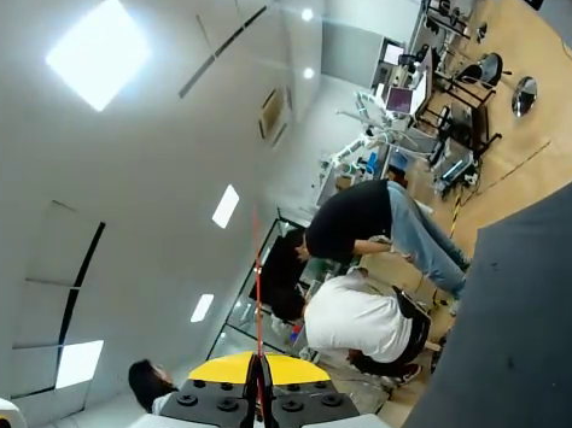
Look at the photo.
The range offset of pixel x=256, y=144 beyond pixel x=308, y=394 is 3.82 m.
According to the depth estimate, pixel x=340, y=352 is 1.38 m from the camera.
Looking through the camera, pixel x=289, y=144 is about 5.22 m away.
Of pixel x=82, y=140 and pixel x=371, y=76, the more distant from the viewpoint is pixel x=371, y=76.
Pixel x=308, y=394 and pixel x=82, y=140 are 1.82 m apart.
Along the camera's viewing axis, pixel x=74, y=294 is 1.46 m out.
